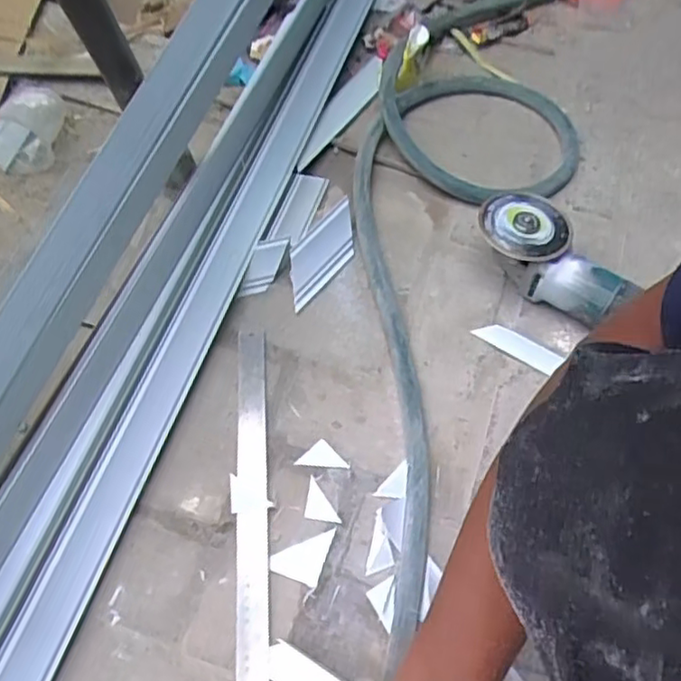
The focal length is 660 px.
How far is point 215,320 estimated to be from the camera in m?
0.749

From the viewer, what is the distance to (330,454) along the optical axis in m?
0.669

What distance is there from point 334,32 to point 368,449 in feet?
2.160

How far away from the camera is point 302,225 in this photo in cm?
79.4

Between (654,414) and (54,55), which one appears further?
(54,55)

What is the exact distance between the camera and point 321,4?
3.241 feet

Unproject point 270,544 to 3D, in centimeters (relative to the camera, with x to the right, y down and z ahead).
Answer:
(-6.7, 19.4, 62.7)

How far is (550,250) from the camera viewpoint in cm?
71.2

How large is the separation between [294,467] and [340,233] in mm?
298

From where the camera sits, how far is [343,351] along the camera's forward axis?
0.735 meters

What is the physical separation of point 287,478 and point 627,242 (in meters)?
0.522

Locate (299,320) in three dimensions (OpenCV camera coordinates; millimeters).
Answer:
(-48, -23, 759)

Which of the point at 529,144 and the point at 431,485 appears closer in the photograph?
the point at 431,485

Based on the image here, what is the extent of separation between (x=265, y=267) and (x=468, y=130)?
1.166 feet

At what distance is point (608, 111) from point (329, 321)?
582 millimetres

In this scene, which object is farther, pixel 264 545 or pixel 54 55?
pixel 54 55

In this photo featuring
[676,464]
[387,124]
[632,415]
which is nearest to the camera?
[676,464]

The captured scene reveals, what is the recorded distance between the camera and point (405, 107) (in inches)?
36.30

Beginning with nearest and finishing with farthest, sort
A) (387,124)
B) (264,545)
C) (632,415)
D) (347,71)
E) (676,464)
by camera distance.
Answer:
1. (676,464)
2. (632,415)
3. (264,545)
4. (387,124)
5. (347,71)

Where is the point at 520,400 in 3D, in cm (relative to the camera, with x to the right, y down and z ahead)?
(19.2, 6.4, 69.8)

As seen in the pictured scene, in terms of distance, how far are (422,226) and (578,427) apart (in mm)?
637

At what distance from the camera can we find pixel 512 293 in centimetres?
76.7

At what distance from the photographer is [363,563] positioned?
619 millimetres
